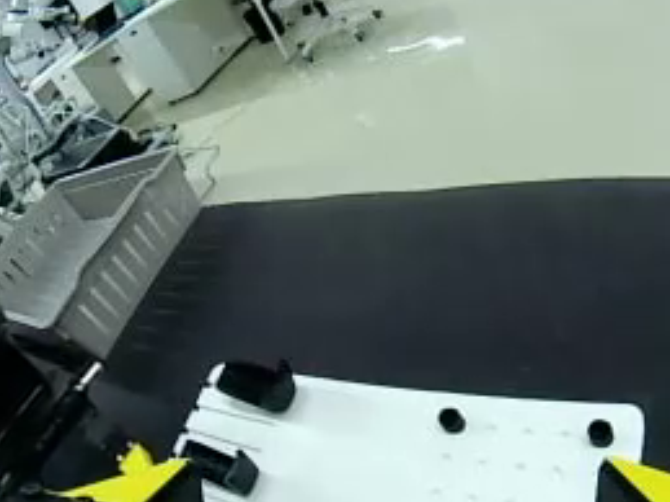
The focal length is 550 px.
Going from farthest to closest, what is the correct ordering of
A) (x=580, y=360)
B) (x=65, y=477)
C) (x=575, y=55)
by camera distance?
(x=575, y=55) → (x=65, y=477) → (x=580, y=360)

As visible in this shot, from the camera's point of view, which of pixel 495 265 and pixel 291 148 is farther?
pixel 291 148

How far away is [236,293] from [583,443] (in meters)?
0.317

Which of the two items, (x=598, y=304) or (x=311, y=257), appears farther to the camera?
(x=311, y=257)

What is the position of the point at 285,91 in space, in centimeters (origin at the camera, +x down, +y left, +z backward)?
(-89.7, 29.3, -300.9)

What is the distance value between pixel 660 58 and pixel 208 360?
197.3 cm

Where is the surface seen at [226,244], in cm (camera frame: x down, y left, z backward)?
(-0.7, 10.8, -53.9)

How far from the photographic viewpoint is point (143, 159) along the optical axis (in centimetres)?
62.1

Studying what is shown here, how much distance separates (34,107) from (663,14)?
313.1 cm

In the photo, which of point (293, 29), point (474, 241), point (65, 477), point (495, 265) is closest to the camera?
point (495, 265)

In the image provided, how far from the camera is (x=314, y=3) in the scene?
3065mm

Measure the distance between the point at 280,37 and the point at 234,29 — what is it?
571 millimetres

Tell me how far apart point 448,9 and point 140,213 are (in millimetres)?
2790

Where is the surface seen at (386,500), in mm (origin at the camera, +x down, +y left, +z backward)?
(131, -24, -266)

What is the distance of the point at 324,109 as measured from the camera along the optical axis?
2.584 metres

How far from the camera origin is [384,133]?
84.93 inches

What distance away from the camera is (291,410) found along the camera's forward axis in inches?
13.47

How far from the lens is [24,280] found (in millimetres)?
710

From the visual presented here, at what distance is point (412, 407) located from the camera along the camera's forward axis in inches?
11.82

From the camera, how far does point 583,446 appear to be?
233 millimetres

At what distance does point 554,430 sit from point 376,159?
1.848m

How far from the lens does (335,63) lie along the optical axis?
2987mm

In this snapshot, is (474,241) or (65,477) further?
(65,477)
